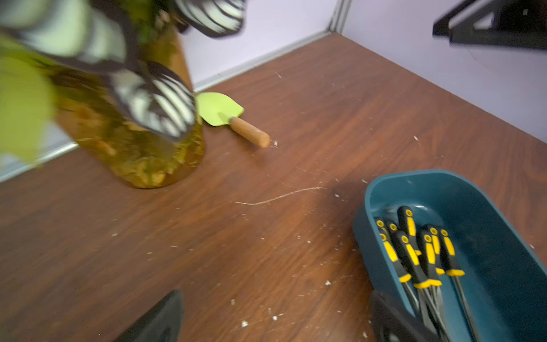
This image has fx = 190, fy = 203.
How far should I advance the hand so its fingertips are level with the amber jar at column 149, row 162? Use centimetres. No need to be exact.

The amber jar at column 149, row 162: 17 centimetres.

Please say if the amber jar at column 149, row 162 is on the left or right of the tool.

Hmm, left.

